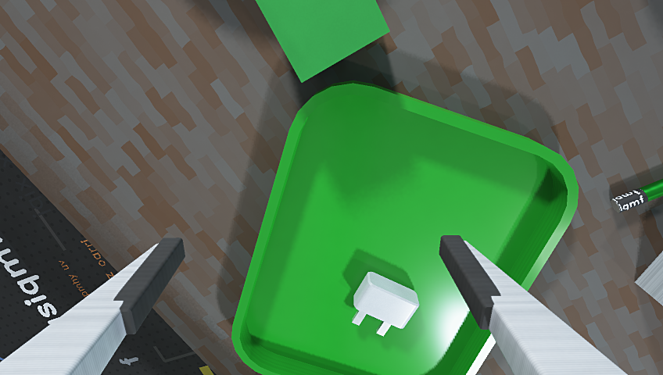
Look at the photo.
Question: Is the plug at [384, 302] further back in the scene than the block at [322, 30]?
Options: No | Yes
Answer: Yes

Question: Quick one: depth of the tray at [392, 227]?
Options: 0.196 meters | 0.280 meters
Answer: 0.280 meters

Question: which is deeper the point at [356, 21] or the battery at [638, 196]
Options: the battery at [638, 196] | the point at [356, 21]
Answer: the battery at [638, 196]

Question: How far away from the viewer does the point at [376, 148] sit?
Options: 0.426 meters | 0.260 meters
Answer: 0.260 meters

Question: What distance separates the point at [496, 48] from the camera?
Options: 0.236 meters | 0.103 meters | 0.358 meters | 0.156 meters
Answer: 0.236 meters

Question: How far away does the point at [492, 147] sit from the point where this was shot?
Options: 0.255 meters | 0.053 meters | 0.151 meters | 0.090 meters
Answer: 0.255 meters

